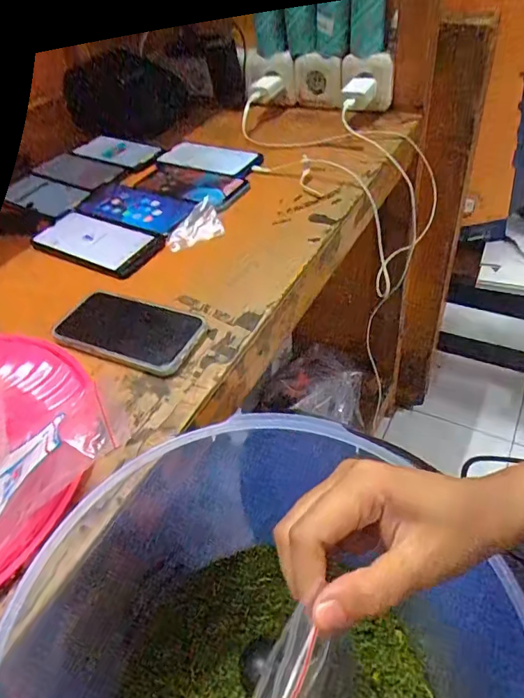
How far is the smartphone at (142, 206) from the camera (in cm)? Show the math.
Edge pixels: (90, 196), (182, 222)
Actual span across the line of sight ~ 12.6 cm
Apparent span = sqrt((182 - 90)**2 + (222 - 196)**2) = 96 px
Focal length ~ 470 px
Depth = focal length * actual span / apparent span = 470 * 12.6 / 96 = 61.7 cm
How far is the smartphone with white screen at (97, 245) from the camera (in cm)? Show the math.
Edge pixels: (32, 238), (163, 245)
Actual span across the line of sight ~ 16.1 cm
Apparent span = sqrt((163 - 32)**2 + (245 - 238)**2) = 131 px
Depth = focal length * actual span / apparent span = 470 * 16.1 / 131 = 57.8 cm
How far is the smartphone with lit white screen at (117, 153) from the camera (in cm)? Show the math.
Edge pixels: (72, 151), (161, 148)
Actual span across the line of sight ~ 14.3 cm
Apparent span = sqrt((161 - 72)**2 + (151 - 148)**2) = 89 px
Depth = focal length * actual span / apparent span = 470 * 14.3 / 89 = 75.5 cm
